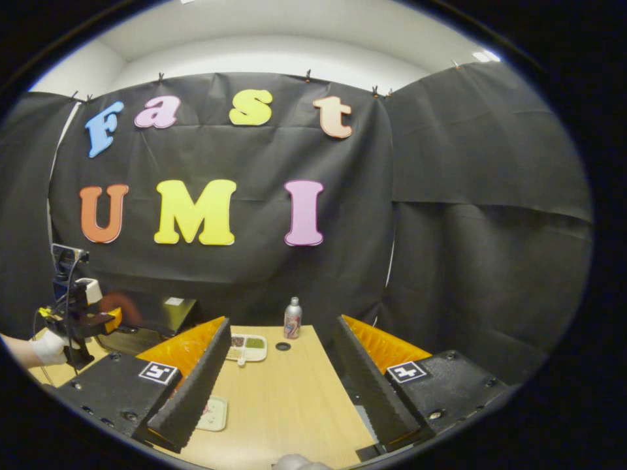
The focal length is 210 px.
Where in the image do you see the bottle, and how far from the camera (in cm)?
(292, 318), 66.4 cm

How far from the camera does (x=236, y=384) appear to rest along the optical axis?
15.97 inches

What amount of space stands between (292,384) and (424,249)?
2.247 feet

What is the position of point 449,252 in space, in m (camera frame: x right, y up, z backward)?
(0.472, -0.064, -0.598)

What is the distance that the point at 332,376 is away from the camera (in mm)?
480

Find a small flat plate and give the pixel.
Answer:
(213, 412)

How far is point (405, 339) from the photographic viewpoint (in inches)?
27.54

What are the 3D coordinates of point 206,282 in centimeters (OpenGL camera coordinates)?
(-41.5, -21.2, -71.8)

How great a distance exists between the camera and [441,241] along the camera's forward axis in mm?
638

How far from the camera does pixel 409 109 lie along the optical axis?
788 millimetres

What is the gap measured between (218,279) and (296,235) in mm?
362

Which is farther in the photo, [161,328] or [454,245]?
[454,245]

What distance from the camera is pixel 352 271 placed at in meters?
0.881

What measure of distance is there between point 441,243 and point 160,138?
1243 millimetres

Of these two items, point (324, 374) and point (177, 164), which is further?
point (177, 164)

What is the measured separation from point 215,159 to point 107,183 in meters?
0.515

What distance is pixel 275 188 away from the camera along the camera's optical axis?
804mm

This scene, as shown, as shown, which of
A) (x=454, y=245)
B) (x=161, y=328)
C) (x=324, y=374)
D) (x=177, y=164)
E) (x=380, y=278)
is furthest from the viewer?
(x=380, y=278)

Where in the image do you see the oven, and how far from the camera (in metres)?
(148, 317), 0.390 metres

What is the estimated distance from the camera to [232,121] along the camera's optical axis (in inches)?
30.30
